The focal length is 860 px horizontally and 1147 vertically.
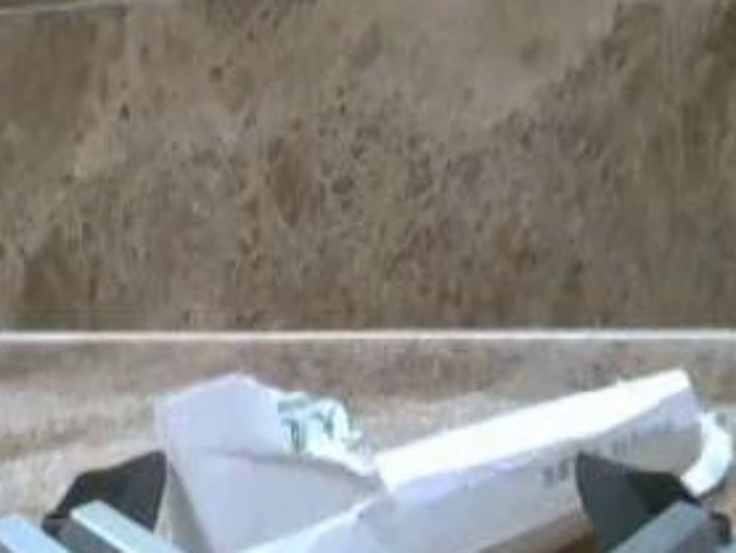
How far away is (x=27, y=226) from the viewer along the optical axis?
41.4cm

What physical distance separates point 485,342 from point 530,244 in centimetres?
3.8

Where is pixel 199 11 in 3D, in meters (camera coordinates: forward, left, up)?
(0.377, 0.075, 0.089)

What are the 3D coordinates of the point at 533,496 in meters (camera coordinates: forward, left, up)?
(0.237, -0.044, -0.044)

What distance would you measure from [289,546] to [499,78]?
0.659ft

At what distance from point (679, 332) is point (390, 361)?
12.4 cm

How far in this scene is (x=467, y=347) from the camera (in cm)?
38.1

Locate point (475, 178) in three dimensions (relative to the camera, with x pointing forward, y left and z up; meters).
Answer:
(0.376, -0.046, 0.032)

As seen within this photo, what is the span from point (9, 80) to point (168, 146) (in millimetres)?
82

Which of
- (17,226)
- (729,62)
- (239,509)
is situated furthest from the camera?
(17,226)

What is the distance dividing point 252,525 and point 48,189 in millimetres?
241

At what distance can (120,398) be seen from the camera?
369 millimetres

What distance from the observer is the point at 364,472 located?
223 millimetres

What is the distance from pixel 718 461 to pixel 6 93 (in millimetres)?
327

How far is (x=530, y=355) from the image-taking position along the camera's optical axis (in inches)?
14.63

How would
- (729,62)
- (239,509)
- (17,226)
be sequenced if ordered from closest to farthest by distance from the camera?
(239,509) → (729,62) → (17,226)

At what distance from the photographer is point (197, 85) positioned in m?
0.385

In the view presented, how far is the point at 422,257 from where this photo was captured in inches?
15.28

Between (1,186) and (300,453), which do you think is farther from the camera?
(1,186)

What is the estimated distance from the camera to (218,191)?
39.5cm

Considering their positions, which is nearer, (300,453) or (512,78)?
(300,453)

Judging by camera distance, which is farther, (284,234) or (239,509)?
(284,234)

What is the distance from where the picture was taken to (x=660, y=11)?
13.76 inches
